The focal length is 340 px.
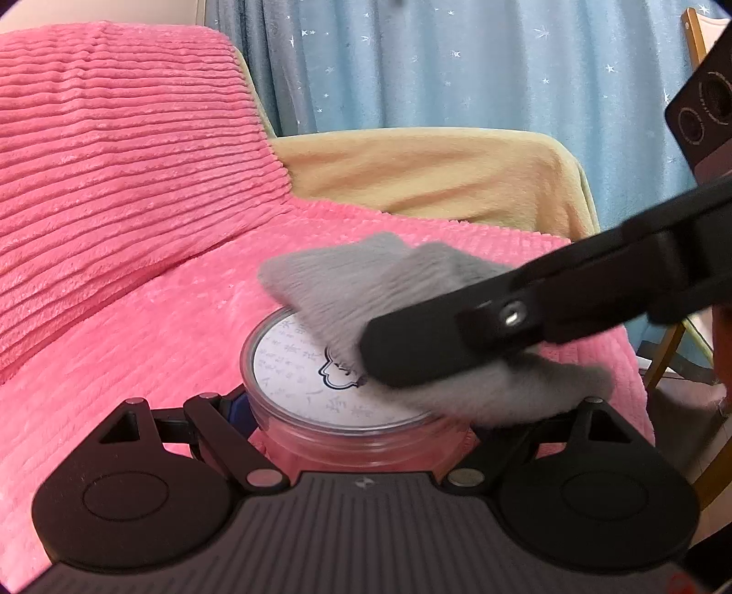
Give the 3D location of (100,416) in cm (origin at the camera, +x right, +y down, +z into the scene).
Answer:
(-17.6, 7.7, 16.6)

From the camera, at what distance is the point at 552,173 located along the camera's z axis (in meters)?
0.41

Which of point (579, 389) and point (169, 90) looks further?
point (169, 90)

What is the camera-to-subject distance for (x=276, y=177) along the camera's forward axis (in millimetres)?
546

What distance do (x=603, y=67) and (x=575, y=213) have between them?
1.136 feet

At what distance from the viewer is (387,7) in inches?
18.68

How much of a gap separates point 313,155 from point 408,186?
17.3 cm

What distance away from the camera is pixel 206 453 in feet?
0.25

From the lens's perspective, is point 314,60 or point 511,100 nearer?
point 511,100

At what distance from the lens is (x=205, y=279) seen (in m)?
0.35

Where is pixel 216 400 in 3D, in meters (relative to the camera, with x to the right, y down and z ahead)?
(-0.049, 0.033, 0.101)

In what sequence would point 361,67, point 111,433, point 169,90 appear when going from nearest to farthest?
point 111,433
point 169,90
point 361,67

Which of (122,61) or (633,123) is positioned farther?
(633,123)

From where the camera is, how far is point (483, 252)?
37.4 centimetres

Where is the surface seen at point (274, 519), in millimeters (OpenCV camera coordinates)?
(-16, 38, 49)

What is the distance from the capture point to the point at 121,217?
0.996 ft

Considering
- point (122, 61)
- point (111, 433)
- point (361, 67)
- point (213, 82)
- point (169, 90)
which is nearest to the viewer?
point (111, 433)

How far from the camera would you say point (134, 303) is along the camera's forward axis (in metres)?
0.30

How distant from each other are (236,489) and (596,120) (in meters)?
0.71

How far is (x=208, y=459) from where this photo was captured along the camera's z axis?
7.6 cm

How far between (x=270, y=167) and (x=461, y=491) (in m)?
0.58

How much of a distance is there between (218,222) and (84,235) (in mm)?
202

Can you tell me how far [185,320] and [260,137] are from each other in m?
0.39
